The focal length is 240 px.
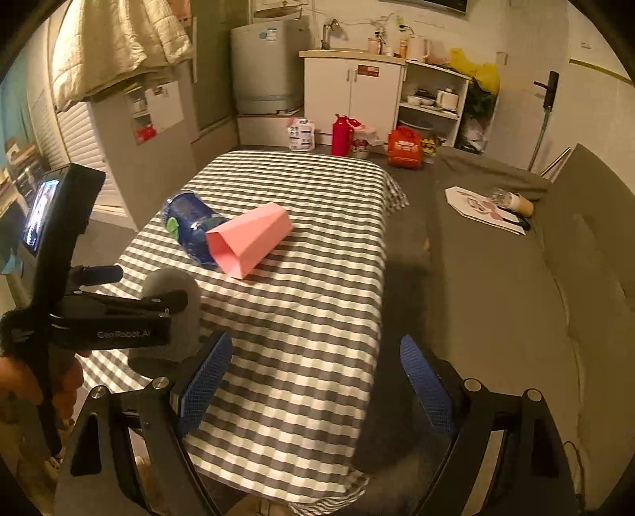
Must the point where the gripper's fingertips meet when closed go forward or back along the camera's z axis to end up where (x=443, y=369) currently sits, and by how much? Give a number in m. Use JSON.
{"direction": "back", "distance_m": 0.049}

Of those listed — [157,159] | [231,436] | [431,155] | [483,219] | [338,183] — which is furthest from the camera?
[431,155]

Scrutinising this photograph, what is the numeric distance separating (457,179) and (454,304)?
597 mm

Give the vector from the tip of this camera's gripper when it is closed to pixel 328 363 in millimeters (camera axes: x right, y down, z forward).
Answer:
(9, 56, 91)

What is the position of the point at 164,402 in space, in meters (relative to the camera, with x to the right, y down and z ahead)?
(-0.051, 0.045, 0.060)

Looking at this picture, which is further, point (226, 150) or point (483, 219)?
point (226, 150)

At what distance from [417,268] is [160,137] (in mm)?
1526

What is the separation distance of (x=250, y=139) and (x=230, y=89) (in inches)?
19.41

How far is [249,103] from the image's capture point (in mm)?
1588

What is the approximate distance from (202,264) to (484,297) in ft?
2.060

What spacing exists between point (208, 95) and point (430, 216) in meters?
1.686

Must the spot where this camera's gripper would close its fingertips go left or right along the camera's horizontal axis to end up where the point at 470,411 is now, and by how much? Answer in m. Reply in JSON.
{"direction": "right", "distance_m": 0.049}

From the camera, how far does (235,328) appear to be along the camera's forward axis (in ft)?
0.803

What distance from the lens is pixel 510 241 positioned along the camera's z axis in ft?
2.150

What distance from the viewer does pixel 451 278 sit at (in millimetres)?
570

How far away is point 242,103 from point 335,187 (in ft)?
5.836

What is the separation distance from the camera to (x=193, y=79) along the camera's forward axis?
1.115m

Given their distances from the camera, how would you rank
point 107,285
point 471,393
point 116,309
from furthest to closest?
point 107,285 → point 116,309 → point 471,393

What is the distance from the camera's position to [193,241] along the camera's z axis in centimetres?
26.4

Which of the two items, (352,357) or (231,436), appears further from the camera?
(352,357)

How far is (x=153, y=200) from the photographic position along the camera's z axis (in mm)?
1162

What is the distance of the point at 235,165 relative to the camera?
1.610ft

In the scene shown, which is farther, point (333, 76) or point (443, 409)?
point (333, 76)

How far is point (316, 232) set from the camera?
34.3 centimetres

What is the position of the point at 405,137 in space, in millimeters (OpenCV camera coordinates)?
(616, -904, 1471)

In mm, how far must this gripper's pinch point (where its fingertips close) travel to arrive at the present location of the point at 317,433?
117

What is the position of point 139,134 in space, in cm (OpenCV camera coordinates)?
(-93.9, -69.1, 88.9)
